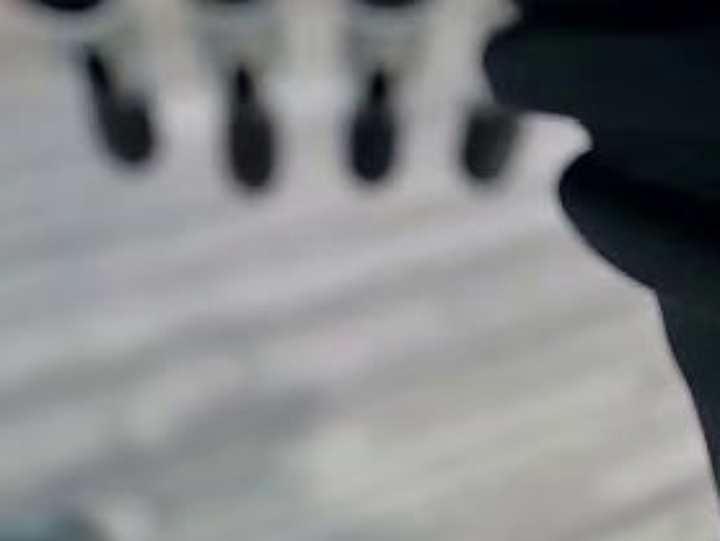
- Estimate the camera's range to the point at (141,363). Reply in plain English.
- 57.8 centimeters, roughly.
- Along the viewing direction, how far away is the point at (304,464)? Reply in plain English.
- It's 59.0 centimeters away.
- How much more remote from the camera is the point at (596,298) than the point at (115,358)? Reply in plain English.
- Depth difference is 13.8 centimeters.
- how far apart the point at (141,363) and the point at (330,262)
Reply in plain English.
- Somewhere around 16.6 centimeters.
- Work out how far the point at (304,464) is from the point at (596,298). Reply in plain English.
- Best guess: 30.1 centimeters.
- Is the point at (247,394) farther from the camera than the point at (620,141), or is it the other way around? Reply in plain English.
- That would be the point at (247,394).
- I need the actual distance from the point at (620,141) to the point at (247,394), not the on-screen one. Reply in plain English.
- My estimate is 51.8 centimeters.
- Distance of the point at (330,262) from the lens? Reply in plain English.
- Roughly 64.5 centimeters.
